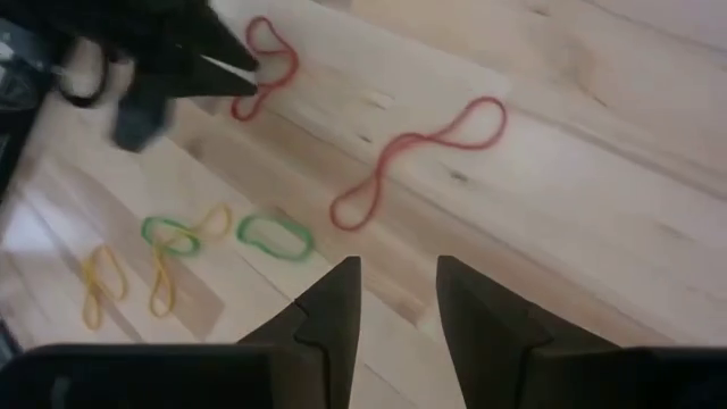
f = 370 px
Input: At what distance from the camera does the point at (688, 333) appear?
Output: ~192 millimetres
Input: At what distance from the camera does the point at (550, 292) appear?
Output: ~220 millimetres
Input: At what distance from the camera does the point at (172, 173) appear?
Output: ~366 millimetres
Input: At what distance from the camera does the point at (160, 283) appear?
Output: ~356 millimetres
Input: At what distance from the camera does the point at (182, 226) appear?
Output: ~352 millimetres
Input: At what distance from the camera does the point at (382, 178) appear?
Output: ~273 millimetres
